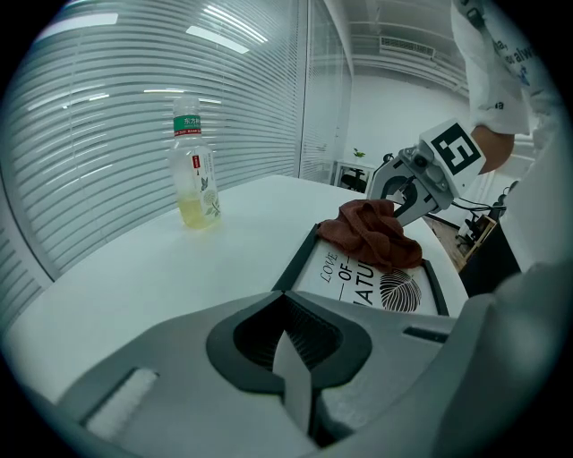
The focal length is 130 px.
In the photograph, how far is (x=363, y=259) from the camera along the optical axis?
0.16 meters

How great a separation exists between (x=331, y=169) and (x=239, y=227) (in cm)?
179.1

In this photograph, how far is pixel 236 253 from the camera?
0.17 m

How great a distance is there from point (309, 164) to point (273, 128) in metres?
0.50

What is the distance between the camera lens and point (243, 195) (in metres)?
0.37

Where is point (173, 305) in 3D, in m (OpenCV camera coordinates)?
(-0.114, 0.078, 0.099)

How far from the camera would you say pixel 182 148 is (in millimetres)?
151

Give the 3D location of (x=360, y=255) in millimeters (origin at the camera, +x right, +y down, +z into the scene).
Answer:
(96, 37, 164)

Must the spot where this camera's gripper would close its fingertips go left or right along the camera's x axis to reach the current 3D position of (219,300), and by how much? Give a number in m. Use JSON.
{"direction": "left", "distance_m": 0.074}

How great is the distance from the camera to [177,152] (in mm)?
152

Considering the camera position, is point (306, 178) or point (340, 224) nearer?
point (340, 224)

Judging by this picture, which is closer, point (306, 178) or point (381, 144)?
point (306, 178)

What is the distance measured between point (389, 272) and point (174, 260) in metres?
0.29

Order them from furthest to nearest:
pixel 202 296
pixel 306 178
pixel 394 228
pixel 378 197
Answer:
pixel 306 178 → pixel 378 197 → pixel 394 228 → pixel 202 296

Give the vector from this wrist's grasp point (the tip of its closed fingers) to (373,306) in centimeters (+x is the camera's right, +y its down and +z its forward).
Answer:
(7.9, 2.7, 0.2)

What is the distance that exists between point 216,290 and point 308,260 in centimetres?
11.1

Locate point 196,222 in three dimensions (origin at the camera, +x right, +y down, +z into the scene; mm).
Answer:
(-156, -8, 206)

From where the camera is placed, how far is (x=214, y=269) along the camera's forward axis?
14.6 centimetres

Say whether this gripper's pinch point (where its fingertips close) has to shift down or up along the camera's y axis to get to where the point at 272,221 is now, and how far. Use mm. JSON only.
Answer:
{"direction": "up", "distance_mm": 64}

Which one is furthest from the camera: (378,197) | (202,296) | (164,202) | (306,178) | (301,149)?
(306,178)

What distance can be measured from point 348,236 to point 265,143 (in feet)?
1.77

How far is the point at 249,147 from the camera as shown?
45.5cm

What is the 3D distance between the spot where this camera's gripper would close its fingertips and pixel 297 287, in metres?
0.02

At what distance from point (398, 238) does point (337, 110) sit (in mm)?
1813

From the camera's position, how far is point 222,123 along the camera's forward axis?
1.063 ft

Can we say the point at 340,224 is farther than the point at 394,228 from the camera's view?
Yes

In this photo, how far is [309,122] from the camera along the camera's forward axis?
0.76 metres
